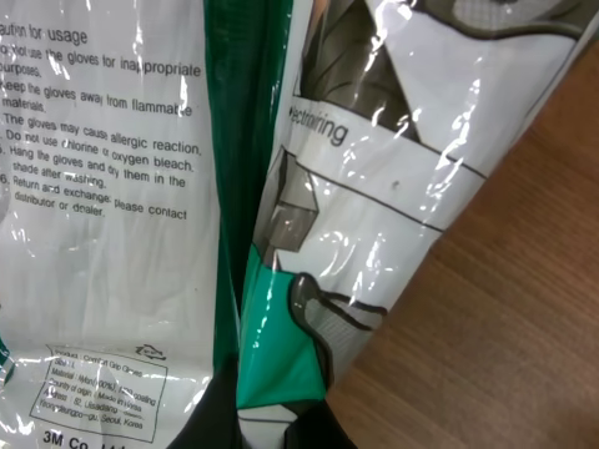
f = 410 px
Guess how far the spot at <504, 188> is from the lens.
19.6 cm.

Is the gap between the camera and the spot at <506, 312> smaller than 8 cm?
No.

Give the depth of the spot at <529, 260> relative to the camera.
19.8 cm.

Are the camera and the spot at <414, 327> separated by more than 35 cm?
No.

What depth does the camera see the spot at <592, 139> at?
19.7 cm.

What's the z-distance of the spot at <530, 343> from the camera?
19.9 cm.

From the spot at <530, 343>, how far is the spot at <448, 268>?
5.2 cm.

